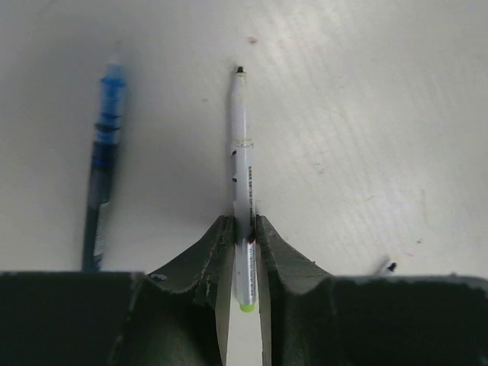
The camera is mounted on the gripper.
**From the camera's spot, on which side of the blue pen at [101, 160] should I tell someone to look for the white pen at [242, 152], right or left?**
right

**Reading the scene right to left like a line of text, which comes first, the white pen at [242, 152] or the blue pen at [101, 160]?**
the white pen

